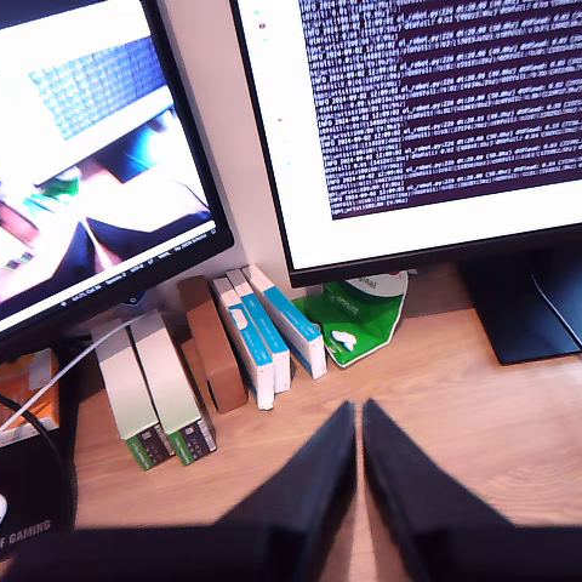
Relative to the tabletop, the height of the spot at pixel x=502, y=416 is 0 mm.
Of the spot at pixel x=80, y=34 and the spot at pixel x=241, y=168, the spot at pixel x=80, y=34 is higher.
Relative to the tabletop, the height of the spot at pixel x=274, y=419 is 0 mm.
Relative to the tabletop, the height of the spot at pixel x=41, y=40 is 332 mm.
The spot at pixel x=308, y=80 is 278 mm above the tabletop.
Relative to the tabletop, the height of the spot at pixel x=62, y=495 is 18 mm.
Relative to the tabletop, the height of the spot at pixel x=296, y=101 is 265 mm.
